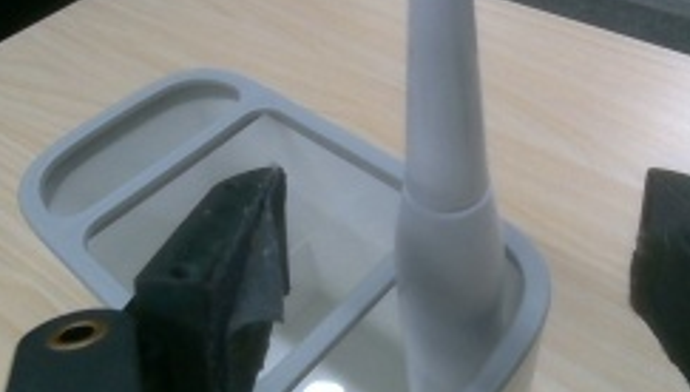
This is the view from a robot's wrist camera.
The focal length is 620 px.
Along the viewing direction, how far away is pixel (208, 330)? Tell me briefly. Roughly 70 mm from the viewpoint.
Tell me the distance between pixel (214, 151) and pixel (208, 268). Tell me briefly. Best guess: 131 mm.
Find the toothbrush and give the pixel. (447, 169)
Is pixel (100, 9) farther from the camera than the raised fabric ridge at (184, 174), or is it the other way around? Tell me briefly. I can't find the raised fabric ridge in this picture.
